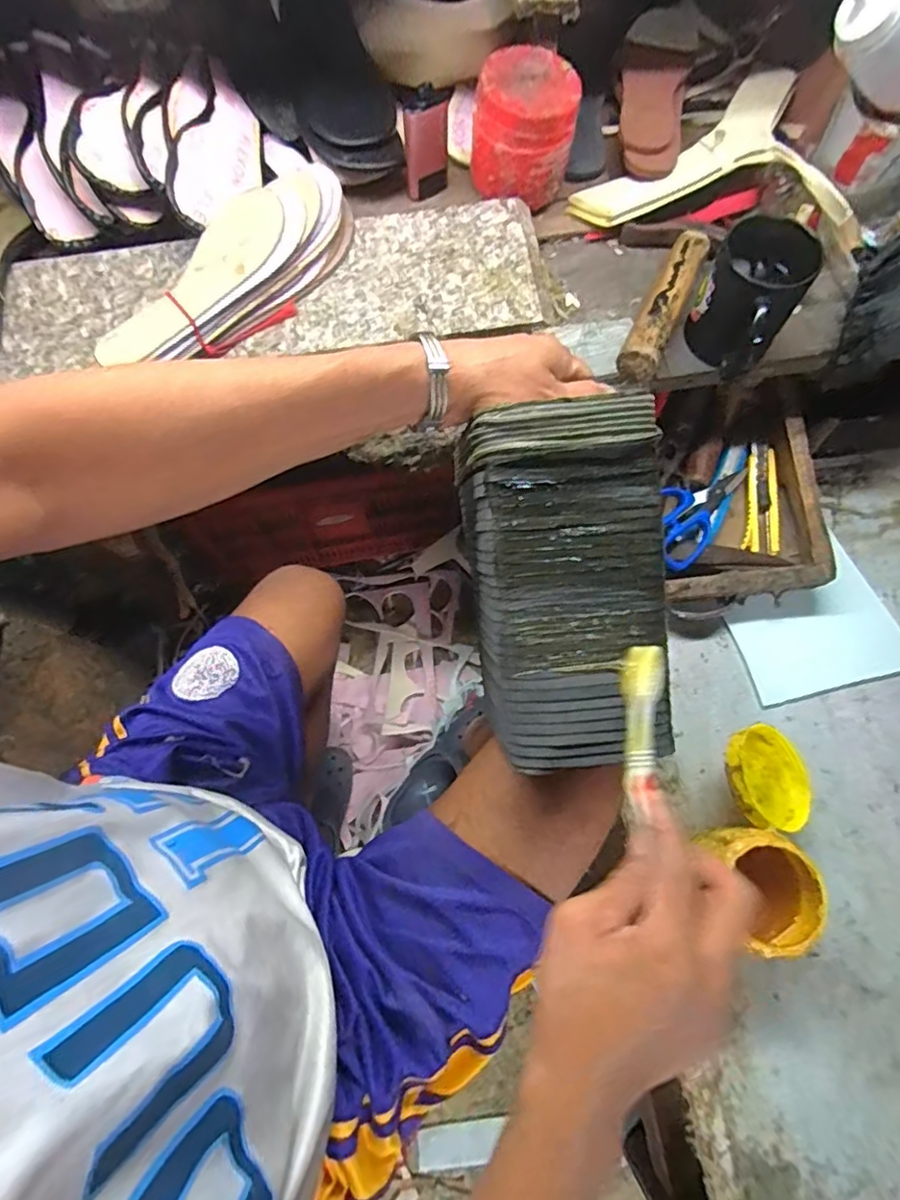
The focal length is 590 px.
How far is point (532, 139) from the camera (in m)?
0.540
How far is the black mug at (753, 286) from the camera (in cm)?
52.4
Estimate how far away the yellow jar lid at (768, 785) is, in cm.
52.8
